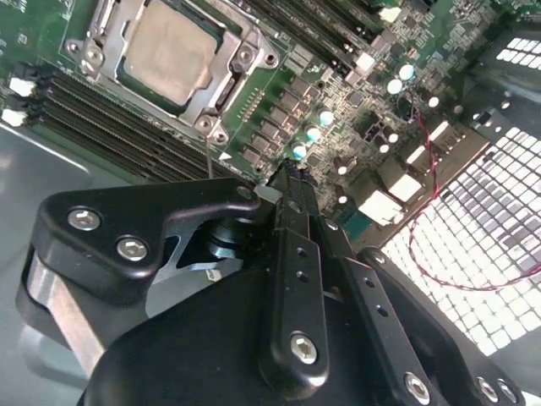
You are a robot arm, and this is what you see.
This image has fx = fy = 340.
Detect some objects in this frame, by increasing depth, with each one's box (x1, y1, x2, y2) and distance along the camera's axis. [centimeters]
perforated metal panel: [384, 128, 541, 354], 15.5 cm
perforated metal panel: [496, 37, 541, 70], 16.0 cm
black memory slot: [315, 0, 377, 43], 17.3 cm
silver computer processor: [123, 1, 218, 106], 17.8 cm
black memory slot: [247, 0, 352, 69], 18.1 cm
green motherboard: [0, 0, 541, 214], 19.5 cm
black memory slot: [48, 89, 206, 178], 20.3 cm
black memory slot: [41, 102, 191, 181], 20.8 cm
black memory slot: [49, 73, 237, 179], 20.9 cm

